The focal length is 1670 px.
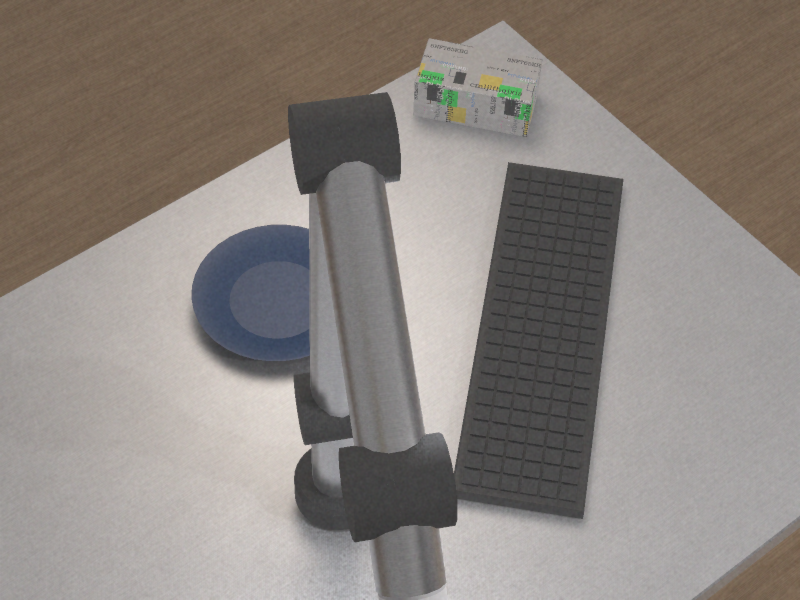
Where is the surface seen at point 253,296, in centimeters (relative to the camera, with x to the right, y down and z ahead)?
(-15.5, -0.4, 176.3)

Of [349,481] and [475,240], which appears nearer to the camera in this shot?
[349,481]

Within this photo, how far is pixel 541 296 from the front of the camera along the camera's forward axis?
5.764 feet

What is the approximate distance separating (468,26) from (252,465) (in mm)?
1628

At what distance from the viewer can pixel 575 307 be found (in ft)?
5.739

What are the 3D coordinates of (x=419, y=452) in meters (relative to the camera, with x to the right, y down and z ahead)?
(0.013, 0.102, 1.113)

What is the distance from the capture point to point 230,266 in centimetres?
177.8

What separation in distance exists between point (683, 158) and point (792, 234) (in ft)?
0.777

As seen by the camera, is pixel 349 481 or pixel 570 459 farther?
pixel 570 459

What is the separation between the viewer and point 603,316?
5.732 feet

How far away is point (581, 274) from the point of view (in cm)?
177.6

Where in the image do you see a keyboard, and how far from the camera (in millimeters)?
(540, 343), 1724 millimeters

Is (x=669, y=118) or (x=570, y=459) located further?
(x=669, y=118)

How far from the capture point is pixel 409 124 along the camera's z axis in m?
1.922

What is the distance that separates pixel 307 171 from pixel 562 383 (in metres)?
0.613

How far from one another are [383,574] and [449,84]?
34.37 inches

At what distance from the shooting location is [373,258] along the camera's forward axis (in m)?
1.139

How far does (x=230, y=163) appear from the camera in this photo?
9.458 ft
